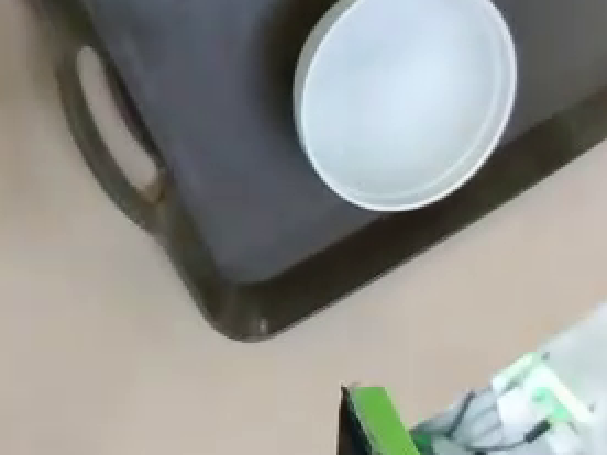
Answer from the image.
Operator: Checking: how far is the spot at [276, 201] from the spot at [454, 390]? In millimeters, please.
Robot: 219 mm.
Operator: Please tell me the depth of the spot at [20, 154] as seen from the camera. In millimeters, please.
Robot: 365 mm.
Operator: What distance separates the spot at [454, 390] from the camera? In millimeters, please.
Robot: 552 mm.
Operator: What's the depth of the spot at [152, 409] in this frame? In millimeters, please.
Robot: 460 mm.
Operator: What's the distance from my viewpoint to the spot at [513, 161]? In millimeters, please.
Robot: 464 mm.
